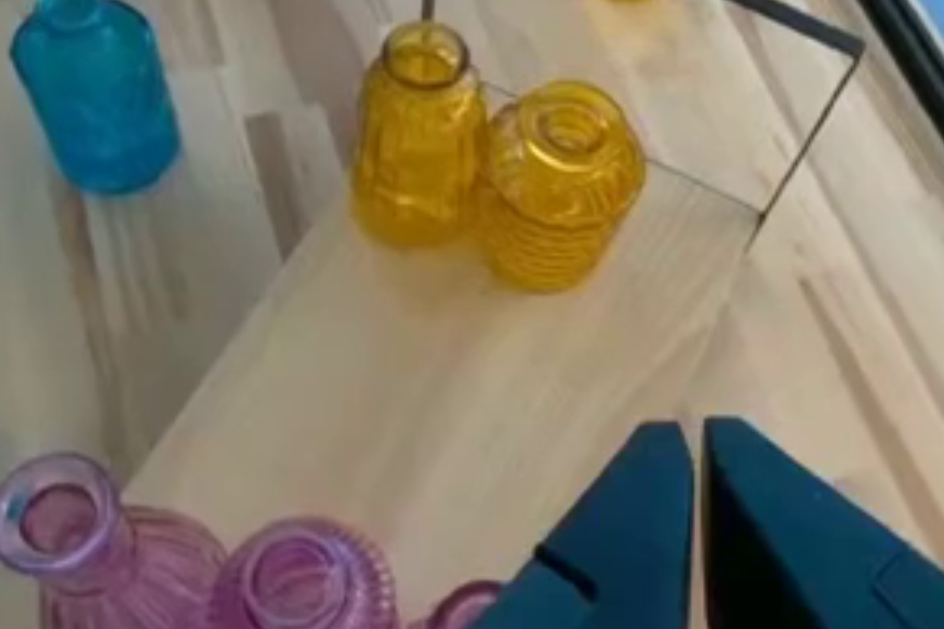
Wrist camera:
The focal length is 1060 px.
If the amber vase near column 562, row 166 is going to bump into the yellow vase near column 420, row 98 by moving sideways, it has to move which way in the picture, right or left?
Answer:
left
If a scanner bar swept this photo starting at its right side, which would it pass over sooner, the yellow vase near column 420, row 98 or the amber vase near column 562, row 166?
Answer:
the amber vase
